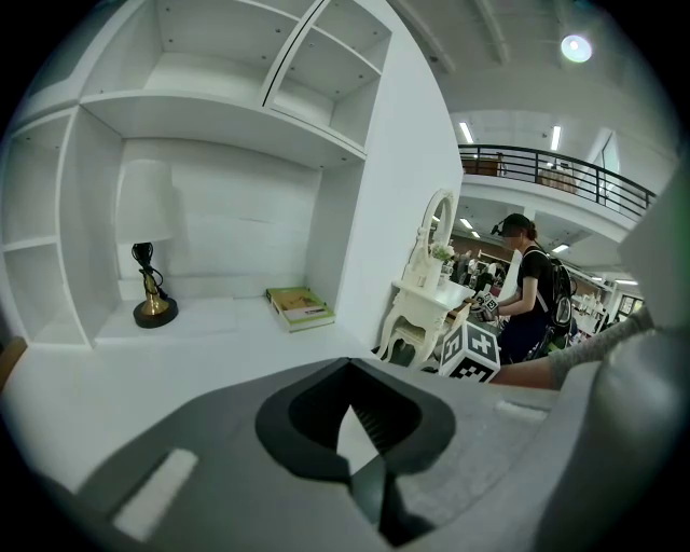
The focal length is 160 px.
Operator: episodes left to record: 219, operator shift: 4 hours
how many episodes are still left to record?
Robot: 219 episodes
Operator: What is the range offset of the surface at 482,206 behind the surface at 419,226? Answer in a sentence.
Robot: The depth of the surface at 482,206 exceeds that of the surface at 419,226 by 186.9 cm.
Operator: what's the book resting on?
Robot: a white desk with shelves
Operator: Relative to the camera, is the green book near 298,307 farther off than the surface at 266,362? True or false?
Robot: true
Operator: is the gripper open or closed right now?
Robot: the gripper looks open, with nothing held between its jaws.
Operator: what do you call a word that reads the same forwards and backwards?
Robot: a palindrome
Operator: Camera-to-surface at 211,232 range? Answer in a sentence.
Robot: The depth at the surface at 211,232 is 41.8 cm.
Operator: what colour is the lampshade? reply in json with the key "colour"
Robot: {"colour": "white"}
